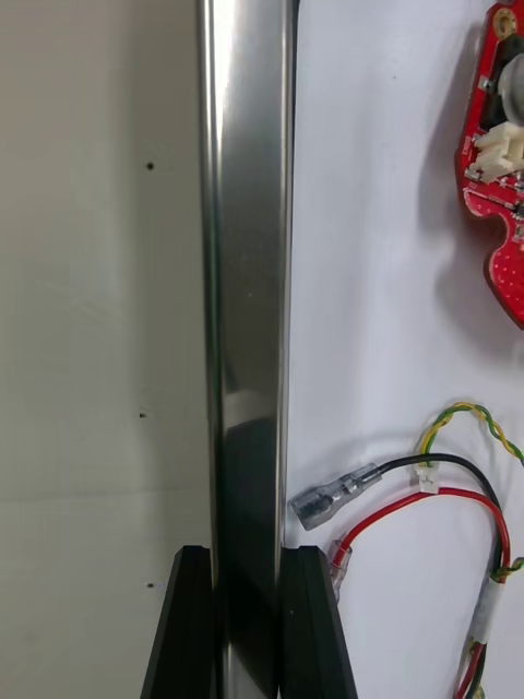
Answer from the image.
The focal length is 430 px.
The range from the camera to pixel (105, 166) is 10 centimeters.
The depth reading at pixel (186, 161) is 10 centimeters.
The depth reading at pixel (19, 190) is 10 centimeters.
